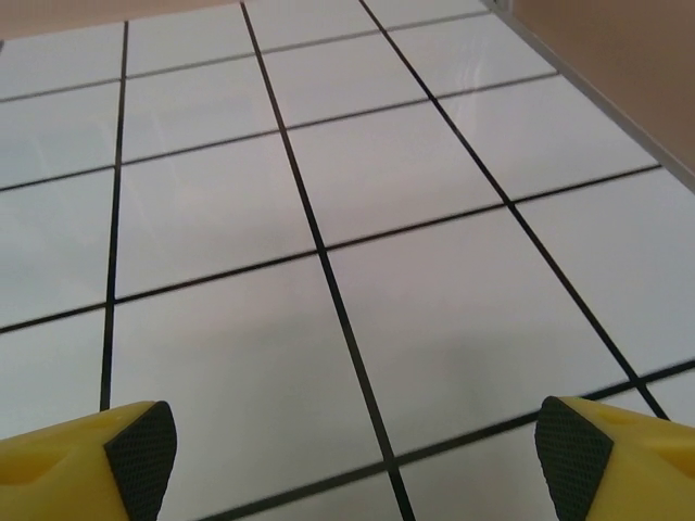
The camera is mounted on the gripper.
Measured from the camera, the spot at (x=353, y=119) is 27.2 centimetres away.
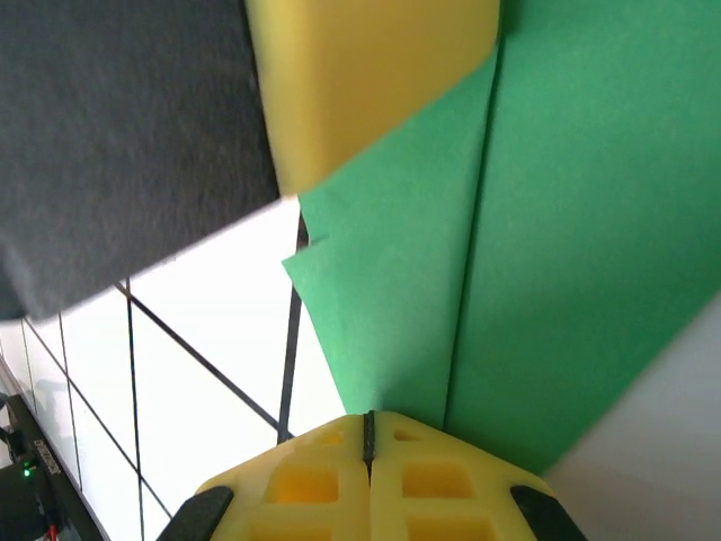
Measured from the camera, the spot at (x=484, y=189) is 7.2 centimetres away.
